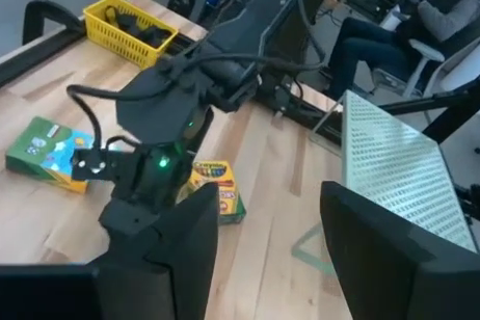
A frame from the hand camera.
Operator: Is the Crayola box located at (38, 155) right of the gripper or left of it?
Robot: Left
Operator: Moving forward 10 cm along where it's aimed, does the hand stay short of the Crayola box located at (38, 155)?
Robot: Yes
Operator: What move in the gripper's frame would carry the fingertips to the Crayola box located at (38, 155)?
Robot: 25.8 cm left / 10.4 cm down / 27.5 cm forward
